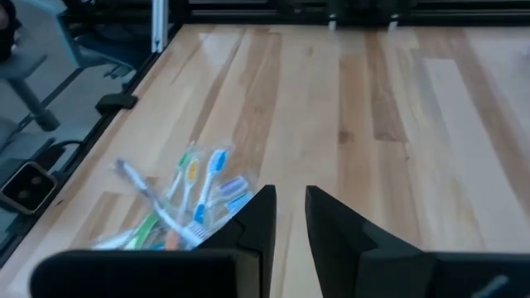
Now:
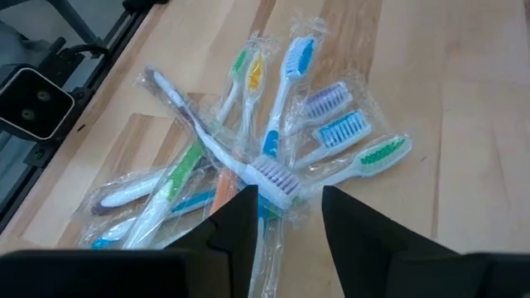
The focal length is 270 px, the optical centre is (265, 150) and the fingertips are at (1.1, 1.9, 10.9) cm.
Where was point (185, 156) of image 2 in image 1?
[145, 221]
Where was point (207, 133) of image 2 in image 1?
[161, 207]
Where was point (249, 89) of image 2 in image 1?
[188, 179]
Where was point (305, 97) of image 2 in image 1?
[220, 184]
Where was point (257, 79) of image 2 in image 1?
[193, 173]
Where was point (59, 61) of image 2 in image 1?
[48, 155]
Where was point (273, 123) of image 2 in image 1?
[201, 200]
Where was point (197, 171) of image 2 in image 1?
[153, 230]
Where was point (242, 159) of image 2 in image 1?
[181, 223]
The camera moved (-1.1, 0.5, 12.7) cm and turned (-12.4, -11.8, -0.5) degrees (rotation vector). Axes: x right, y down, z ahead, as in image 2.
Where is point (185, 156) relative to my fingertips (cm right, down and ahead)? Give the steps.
Same point in image 1: (145, 221)
Lens distortion: small
Without the rotation = (145, 221) rotated by (12.4, 11.8, 0.5) degrees = (209, 158)
Disparity in x = 209 − 185 = 24 px
Pixels from centre = 209 − 265 = -56 px
Depth = (focal length × move right − pixels from centre × move ahead) / disparity = (270 × (-1.1) − (-56) × 12.7) / 24 = (-297 − (-711.2)) / 24 = 414.2 / 24 = 17.3 cm
Right of the camera = (x − centre x) × depth / focal length = (185 − 265) × 17.3 / 270 = -5.1 cm
Down from the camera = (y − centre y) × depth / focal length = (156 − 150) × 17.3 / 270 = 0.4 cm
Offset = (right, down, depth) − fingertips = (-5.1, 0.4, 17.3) − (1.1, 1.9, 10.9) = (-6.2, -1.5, 6.4) cm
Between the fingers? no
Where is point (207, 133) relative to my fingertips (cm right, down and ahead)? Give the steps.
Same point in image 1: (161, 207)
Lens distortion: small
Without the rotation = (161, 207) rotated by (12.4, 11.8, 0.5) degrees = (222, 146)
Disparity in x = 222 − 207 = 15 px
Pixels from centre = 222 − 265 = -43 px
Depth = (focal length × move right − pixels from centre × move ahead) / disparity = (270 × (-1.1) − (-43) × 12.7) / 15 = (-297 − (-546.1)) / 15 = 249.1 / 15 = 16.6 cm
Right of the camera = (x − centre x) × depth / focal length = (207 − 265) × 16.6 / 270 = -3.6 cm
Down from the camera = (y − centre y) × depth / focal length = (133 − 150) × 16.6 / 270 = -1.0 cm
Offset = (right, down, depth) − fingertips = (-3.6, -1.0, 16.6) − (1.1, 1.9, 10.9) = (-4.7, -2.9, 5.7) cm
Between the fingers? no
